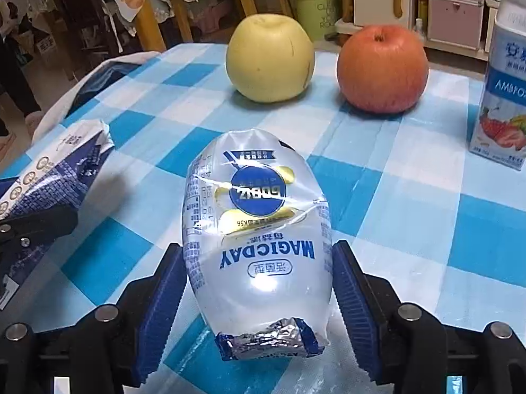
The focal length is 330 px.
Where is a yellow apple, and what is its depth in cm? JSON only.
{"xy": [270, 57], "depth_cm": 25.1}
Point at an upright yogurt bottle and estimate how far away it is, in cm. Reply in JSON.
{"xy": [515, 65], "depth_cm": 14.5}
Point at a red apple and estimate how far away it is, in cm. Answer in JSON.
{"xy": [383, 68], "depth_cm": 21.9}
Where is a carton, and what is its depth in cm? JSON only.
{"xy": [62, 181], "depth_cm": 16.0}
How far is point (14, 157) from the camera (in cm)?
131.2
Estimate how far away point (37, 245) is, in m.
0.14
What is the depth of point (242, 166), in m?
0.13
